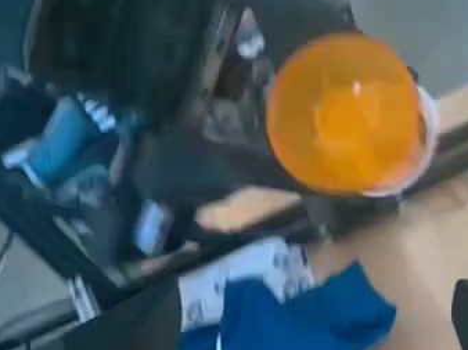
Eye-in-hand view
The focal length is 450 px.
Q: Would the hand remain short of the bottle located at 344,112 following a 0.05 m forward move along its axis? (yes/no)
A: No.
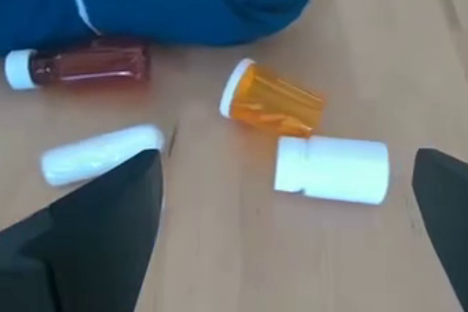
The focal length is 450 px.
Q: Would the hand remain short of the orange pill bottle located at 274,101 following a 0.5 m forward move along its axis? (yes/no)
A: No.
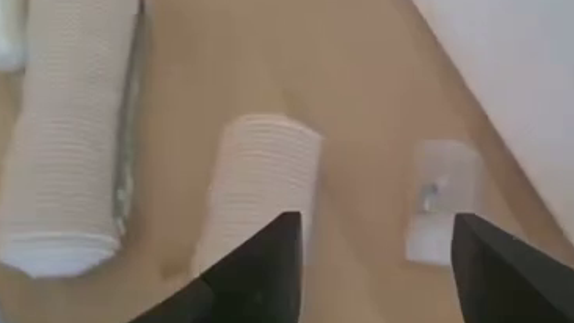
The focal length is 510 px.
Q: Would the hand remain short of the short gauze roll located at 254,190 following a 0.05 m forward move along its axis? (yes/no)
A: Yes.
